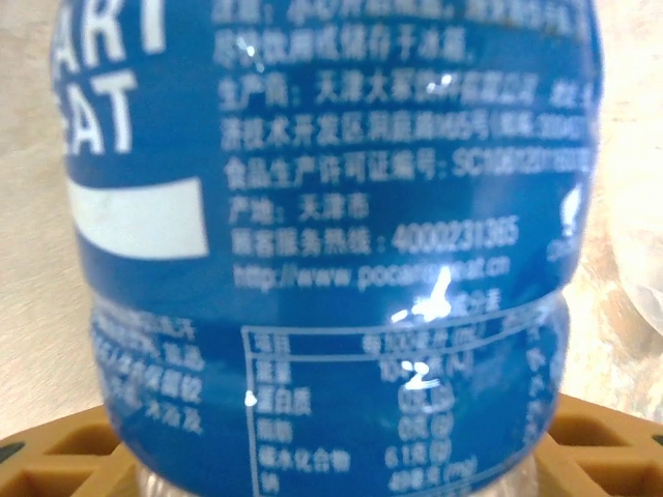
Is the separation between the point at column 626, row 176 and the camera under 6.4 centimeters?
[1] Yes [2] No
[2]
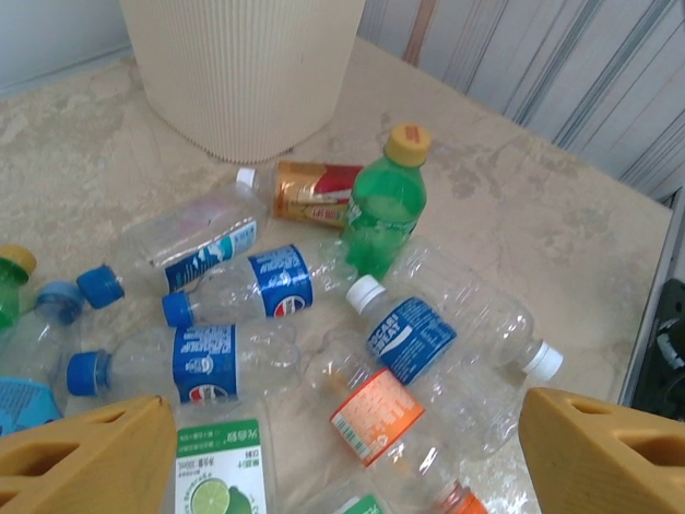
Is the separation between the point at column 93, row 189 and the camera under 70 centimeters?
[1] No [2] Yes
[2]
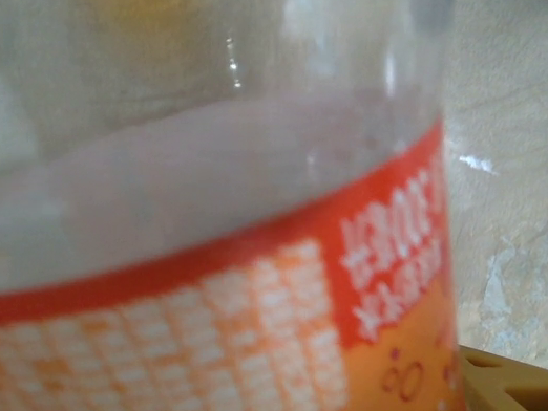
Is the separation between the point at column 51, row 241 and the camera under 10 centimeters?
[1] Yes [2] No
[1]
